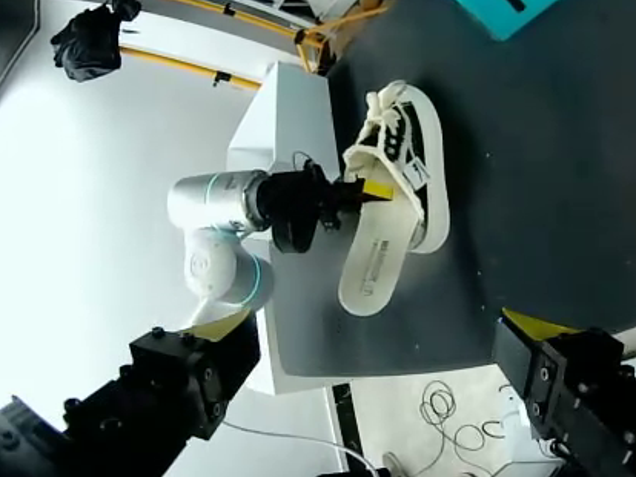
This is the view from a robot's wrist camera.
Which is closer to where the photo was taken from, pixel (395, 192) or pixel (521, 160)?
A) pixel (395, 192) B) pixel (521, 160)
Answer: B
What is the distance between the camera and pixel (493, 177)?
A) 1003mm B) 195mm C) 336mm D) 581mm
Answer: C
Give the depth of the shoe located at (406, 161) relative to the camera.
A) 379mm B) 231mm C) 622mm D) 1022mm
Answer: A
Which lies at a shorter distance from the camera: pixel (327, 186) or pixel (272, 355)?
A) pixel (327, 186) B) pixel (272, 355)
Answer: A
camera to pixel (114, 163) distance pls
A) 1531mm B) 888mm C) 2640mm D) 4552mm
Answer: A
